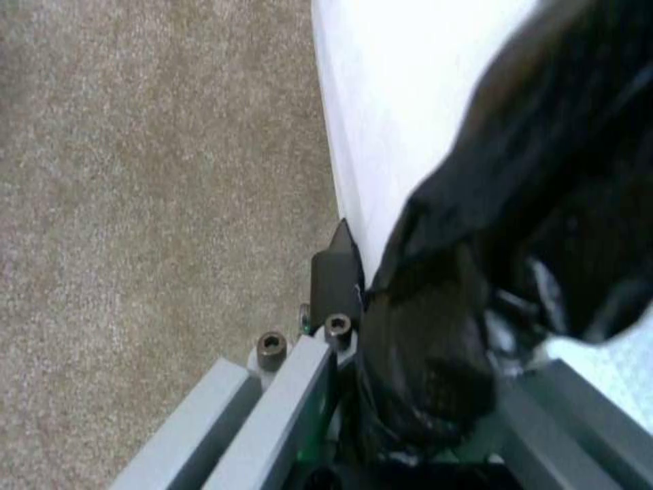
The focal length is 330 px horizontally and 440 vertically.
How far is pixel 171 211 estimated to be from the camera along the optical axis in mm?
264

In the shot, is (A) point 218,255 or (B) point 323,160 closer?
(A) point 218,255

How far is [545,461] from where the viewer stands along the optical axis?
61 millimetres

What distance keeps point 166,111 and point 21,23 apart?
0.093 m

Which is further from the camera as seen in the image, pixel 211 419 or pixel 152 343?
pixel 152 343

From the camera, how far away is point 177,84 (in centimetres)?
26.4

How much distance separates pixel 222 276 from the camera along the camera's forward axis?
0.285 metres

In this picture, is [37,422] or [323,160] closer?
[37,422]

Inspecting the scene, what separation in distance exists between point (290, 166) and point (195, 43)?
0.358ft

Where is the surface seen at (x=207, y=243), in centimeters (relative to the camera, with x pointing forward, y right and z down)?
(27.8, -9.9, 0.0)

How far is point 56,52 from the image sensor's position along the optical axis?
22.7 centimetres

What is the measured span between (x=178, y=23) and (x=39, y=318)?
19.2cm

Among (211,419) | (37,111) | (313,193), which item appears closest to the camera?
(211,419)

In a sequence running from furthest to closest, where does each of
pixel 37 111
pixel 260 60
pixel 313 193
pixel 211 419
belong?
1. pixel 313 193
2. pixel 260 60
3. pixel 37 111
4. pixel 211 419

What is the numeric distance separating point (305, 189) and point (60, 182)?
0.190m

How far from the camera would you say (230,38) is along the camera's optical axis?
0.284m

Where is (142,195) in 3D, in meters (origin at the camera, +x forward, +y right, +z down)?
(0.254, -0.141, -0.028)

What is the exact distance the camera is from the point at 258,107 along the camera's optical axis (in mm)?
297

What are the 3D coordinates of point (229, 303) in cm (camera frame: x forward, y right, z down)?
(28.9, -8.3, 3.8)

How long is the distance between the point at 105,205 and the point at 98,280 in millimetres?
41

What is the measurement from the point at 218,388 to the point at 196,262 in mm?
218

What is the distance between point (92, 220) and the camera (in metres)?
0.238

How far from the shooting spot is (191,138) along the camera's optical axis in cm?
27.0
